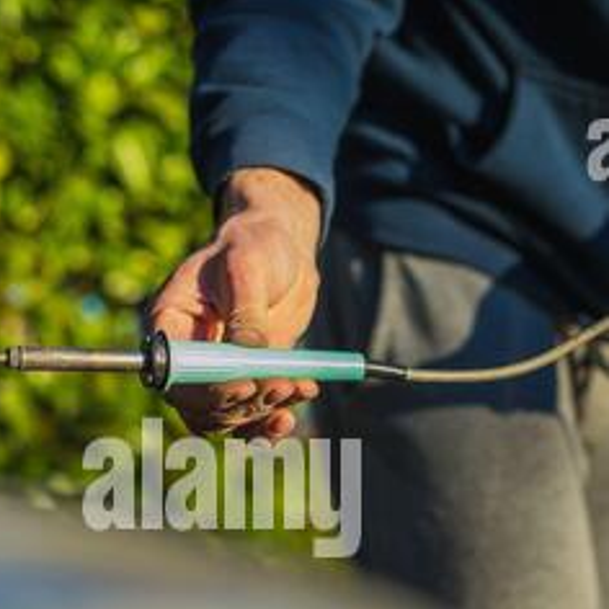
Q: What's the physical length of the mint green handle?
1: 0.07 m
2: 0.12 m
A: 2
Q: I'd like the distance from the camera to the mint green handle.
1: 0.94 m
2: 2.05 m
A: 2
